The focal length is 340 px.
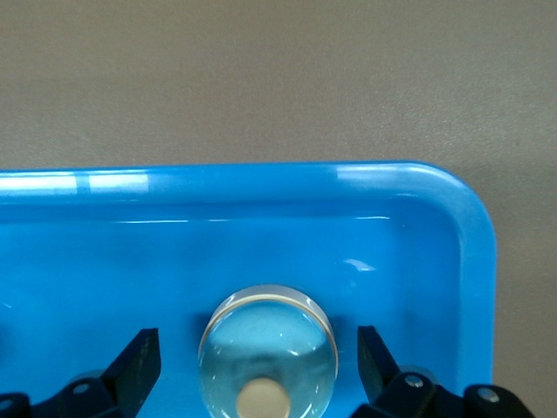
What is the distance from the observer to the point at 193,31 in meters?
0.15

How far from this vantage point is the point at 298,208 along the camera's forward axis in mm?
151

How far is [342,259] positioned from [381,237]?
2.1 centimetres

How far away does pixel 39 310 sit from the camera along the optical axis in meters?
0.17

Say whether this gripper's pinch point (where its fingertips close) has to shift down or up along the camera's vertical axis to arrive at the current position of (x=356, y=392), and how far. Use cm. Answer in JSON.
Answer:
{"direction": "down", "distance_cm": 3.1}

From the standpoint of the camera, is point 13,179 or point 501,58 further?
point 501,58

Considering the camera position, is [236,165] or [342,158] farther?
[342,158]

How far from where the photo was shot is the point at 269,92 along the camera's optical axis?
0.16 metres

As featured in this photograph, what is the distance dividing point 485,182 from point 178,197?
0.458 ft

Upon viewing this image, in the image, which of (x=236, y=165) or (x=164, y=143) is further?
(x=164, y=143)

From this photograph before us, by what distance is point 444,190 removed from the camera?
0.418 ft

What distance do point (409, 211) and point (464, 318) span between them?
0.05 meters

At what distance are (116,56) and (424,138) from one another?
0.15 meters

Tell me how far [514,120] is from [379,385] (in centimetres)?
13.3

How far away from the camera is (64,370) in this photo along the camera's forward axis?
16.8 centimetres

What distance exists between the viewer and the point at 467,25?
15.2cm

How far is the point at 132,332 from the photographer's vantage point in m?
0.17

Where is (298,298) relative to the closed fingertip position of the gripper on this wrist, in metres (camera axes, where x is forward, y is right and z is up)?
(-0.011, 0.019, 0.020)

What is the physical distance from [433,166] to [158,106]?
124 millimetres

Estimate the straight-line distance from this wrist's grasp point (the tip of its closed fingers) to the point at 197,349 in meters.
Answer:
0.03

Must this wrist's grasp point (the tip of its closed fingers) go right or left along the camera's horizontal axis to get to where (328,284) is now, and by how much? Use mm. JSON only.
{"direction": "right", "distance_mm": 34}

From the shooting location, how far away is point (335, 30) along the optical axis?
154 millimetres

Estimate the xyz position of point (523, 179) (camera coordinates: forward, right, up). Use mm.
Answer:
(158, 115, 14)

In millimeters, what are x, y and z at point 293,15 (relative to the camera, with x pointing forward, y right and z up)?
(154, 6, 90)

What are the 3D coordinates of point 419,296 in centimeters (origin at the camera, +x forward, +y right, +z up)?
(15.4, 6.4, -4.0)
